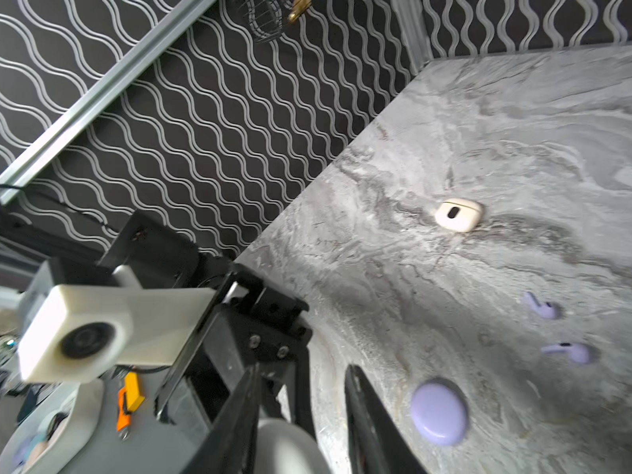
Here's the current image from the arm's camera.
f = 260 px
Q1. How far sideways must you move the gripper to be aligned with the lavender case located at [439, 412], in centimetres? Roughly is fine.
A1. It comes to 13 centimetres to the right.

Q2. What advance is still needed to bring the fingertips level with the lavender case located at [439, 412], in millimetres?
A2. Approx. 89 millimetres.

